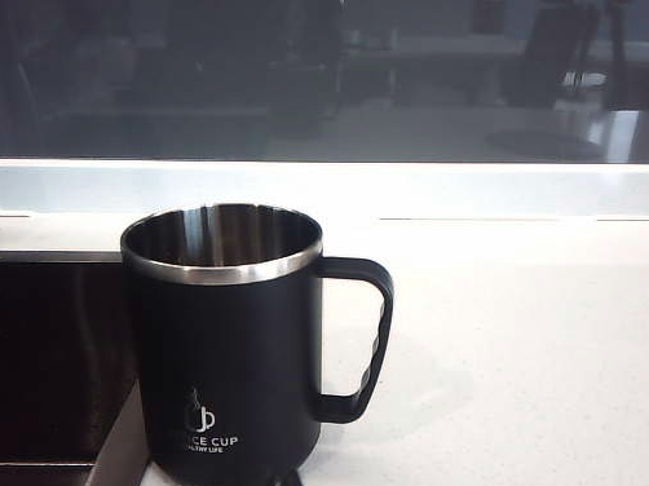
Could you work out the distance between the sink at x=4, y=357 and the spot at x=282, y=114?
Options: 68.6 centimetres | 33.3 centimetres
33.3 centimetres
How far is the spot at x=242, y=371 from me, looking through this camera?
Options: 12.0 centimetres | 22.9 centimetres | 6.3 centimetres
22.9 centimetres
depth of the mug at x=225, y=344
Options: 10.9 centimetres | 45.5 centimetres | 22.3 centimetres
22.3 centimetres
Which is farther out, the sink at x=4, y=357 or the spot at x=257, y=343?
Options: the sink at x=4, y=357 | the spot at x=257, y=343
the sink at x=4, y=357
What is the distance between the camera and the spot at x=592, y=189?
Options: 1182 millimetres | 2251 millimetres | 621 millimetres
621 millimetres
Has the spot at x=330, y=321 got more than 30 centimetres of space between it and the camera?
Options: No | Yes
Yes
